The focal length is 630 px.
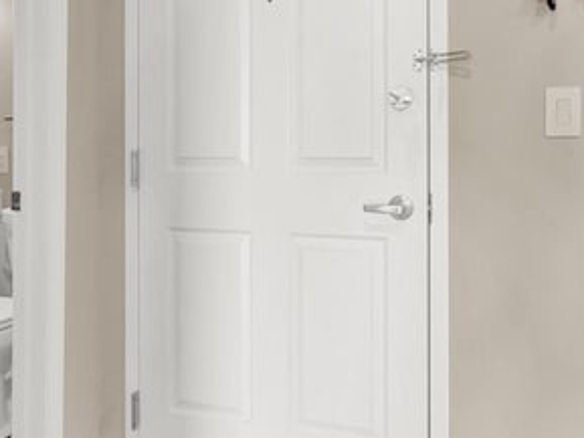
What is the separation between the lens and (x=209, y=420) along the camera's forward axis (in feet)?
6.83

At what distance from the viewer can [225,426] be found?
2062 millimetres

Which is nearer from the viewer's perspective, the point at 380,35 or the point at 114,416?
the point at 380,35

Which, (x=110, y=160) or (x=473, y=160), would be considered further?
(x=110, y=160)

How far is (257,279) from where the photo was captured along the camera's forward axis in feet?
6.49

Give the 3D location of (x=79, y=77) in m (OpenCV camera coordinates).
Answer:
(-0.69, -0.47, 2.04)

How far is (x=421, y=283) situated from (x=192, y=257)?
2.42 feet

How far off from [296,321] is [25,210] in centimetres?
89

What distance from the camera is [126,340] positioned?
2159mm

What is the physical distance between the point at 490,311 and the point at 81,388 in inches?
52.2

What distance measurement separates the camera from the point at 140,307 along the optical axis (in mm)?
2135

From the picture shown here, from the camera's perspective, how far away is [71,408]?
6.88ft

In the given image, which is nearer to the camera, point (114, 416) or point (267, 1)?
point (267, 1)

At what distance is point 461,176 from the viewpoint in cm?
172

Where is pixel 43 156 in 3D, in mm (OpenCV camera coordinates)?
(-753, -196, 1934)

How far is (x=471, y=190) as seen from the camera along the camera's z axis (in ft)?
5.62

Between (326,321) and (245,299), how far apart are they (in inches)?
10.7

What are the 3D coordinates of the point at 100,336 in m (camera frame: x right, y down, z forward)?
(-0.64, 0.39, 2.20)

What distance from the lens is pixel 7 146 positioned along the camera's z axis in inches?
116

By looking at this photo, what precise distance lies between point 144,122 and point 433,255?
1025 mm

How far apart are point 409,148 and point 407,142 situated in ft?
0.06
